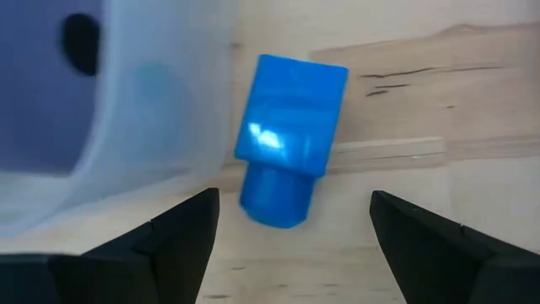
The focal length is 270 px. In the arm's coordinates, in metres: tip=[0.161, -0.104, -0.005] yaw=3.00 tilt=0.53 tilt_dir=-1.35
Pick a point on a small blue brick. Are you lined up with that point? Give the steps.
Small blue brick: at (291, 139)
Spot straight below the gripper: (296, 199)
Error right in the image ≈ 0.000 m
Error up in the image ≈ 0.021 m
Image right, in the arm's axes = (cos(yaw), sin(yaw)) = (cos(3.00), sin(3.00)) = (-0.990, 0.141)
Image up, in the arm's axes = (-sin(yaw), cos(yaw)) = (-0.141, -0.990)
Move = error right × image right + error up × image up = 0.000 × (-0.990, 0.141) + 0.021 × (-0.141, -0.990) = (-0.003, -0.021) m
Target = tip + move = (0.161, -0.104) + (-0.003, -0.021) = (0.158, -0.125) m
Length of the move = √((-0.003)² + (-0.021)²) = 0.021 m
Lined up (within 0.02 m)? 0.021 ≥ 0.02, so no
